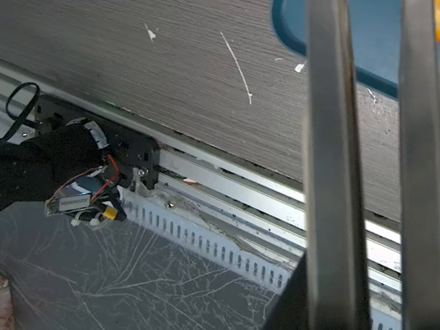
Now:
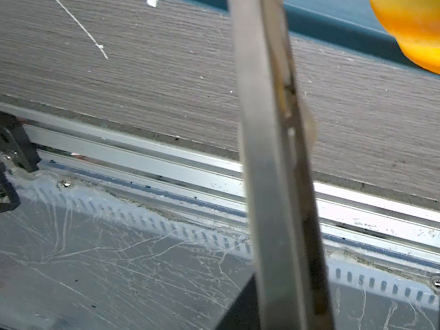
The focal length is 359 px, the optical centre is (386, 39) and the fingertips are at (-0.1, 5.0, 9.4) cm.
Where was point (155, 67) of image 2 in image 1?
[282, 113]
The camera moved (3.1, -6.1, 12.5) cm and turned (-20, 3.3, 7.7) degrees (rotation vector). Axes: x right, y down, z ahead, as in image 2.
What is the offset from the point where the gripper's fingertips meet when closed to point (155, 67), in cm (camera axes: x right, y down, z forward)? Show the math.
In image 1: (282, 113)
Lens distortion: small
With the camera's turn undone = (282, 113) rotated by (20, -3.3, -7.7) degrees = (264, 2)
Shift in x = 264 - 155 = 109 px
Pixels from centre = 264 - 386 = -122 px
Depth = (focal length * move right - pixels from centre * move ahead) / shift = (359 * 3.1 - (-122) * 12.5) / 109 = (1112.9 - (-1525)) / 109 = 2637.9 / 109 = 24.2 cm
Right of the camera ~ -15.6 cm
Down from the camera ~ 1.7 cm
Offset = (right, down, depth) - fingertips = (-15.6, 1.7, 24.2) - (-0.1, 5.0, 9.4) = (-15.5, -3.3, 14.8) cm
If I closed now, would that point be between the fingertips? no
